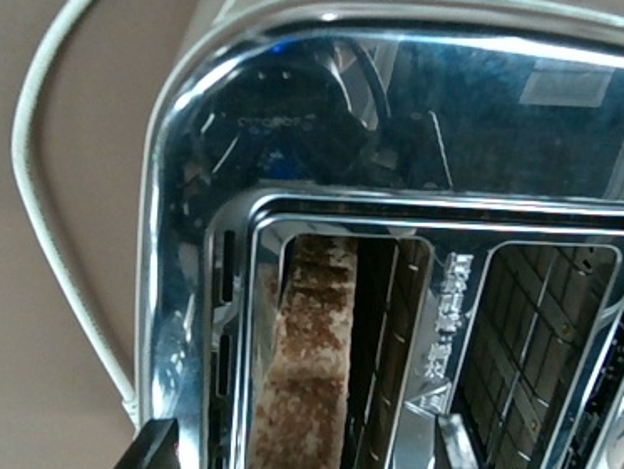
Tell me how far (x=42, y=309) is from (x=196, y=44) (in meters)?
0.28

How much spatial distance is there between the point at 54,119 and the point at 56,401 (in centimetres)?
18.2

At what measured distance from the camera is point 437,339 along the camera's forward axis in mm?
172

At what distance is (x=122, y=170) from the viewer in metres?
0.33

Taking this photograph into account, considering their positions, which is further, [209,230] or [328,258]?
[328,258]

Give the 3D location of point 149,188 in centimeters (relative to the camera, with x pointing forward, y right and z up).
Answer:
(14.8, -3.6, 1.1)

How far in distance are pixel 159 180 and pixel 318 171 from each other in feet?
0.12

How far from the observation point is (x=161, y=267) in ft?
0.51

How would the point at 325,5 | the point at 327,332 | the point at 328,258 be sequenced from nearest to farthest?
the point at 325,5 → the point at 327,332 → the point at 328,258

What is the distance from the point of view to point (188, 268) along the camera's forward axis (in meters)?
0.15

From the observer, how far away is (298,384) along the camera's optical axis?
149mm

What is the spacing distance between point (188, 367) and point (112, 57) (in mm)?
190

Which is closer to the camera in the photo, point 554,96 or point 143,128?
point 554,96

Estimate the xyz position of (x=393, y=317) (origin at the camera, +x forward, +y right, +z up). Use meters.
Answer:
(0.179, 0.023, -0.023)

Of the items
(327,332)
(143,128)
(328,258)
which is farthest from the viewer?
(143,128)

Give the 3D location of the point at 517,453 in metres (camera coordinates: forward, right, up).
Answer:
(0.217, 0.069, -0.073)

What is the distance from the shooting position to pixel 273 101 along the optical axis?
0.14 metres

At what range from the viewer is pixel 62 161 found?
32.9 centimetres

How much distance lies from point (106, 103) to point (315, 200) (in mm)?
203

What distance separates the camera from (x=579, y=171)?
14.9 cm

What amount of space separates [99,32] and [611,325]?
247 millimetres

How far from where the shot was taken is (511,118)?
14.1cm

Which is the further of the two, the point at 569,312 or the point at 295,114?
the point at 569,312
